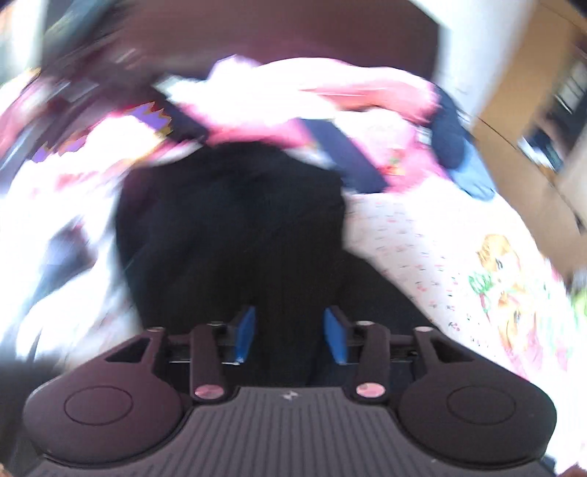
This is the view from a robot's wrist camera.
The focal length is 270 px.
Input: Give me the range from the camera to point column 455, row 331.
Output: It's about 31.1cm away.
Input: Give me the range from the camera to point column 291, row 80.
Output: It's about 55.2cm away.
Input: Give me the range from the camera to point column 385, row 371.
Output: It's about 6.3cm away.
Input: Give me the range from the camera to point column 76, row 251.
Output: It's about 25.3cm away.
Input: Give me the range from the camera to point column 440, row 40.
Output: It's about 87.6cm away.
